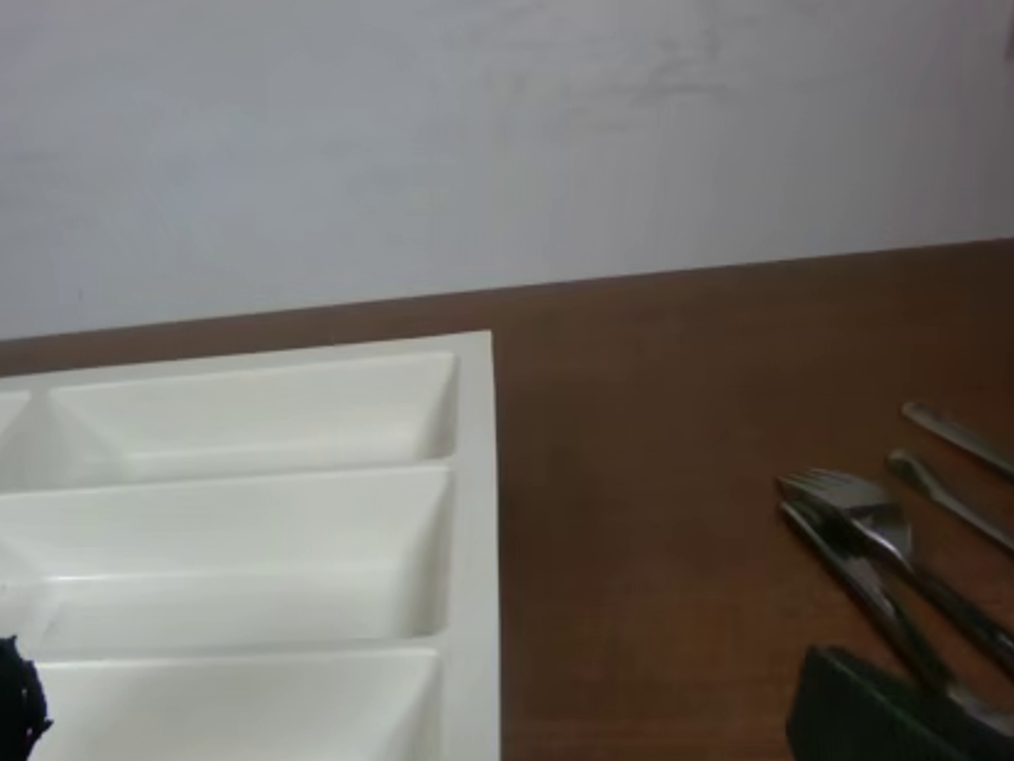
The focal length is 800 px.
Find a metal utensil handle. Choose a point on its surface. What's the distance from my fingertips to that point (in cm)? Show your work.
Where the fingertips would meet: at (403, 682), depth ≈ 9.5 cm
Metal utensil handle: at (890, 617), depth ≈ 29.5 cm
Ahead = object depth − fingertip depth = 29.5 − 9.5 = 20.0 cm
Right of the fingertips ≈ 18.1 cm
Down from the fingertips ≈ 5.0 cm
Straight-line distance = √(ahead² + right² + down²) = √(20.0² + 18.1² + 5.0²) = 27.4 cm
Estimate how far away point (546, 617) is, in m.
0.321
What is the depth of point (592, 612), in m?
0.319
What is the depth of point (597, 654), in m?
0.301
